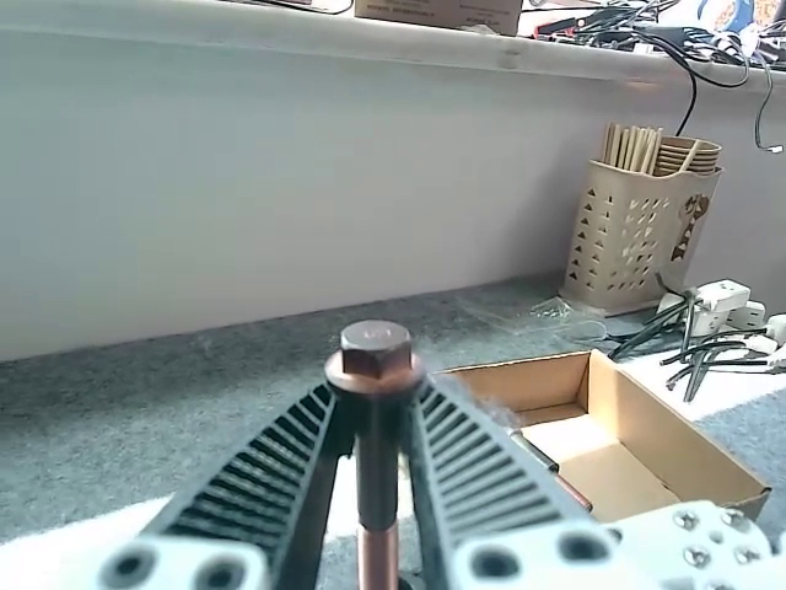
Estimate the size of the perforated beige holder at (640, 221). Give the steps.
True size: about 15.1 cm
Edge pixels: (620, 312), (653, 177)
Size in pixels = sqrt((653 - 620)^2 + (312 - 177)^2) = 139 px
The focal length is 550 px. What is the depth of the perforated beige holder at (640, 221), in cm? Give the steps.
Distance = focal length * true size / size in pixels = 550 * 15.1 / 139 = 59.7 cm
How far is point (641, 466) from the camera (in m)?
0.389
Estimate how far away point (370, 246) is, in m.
0.563
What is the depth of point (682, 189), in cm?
57.8
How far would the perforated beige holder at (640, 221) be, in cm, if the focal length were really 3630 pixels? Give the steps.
Distance = focal length * true size / size in pixels = 3630 * 15.1 / 139 = 394.3 cm
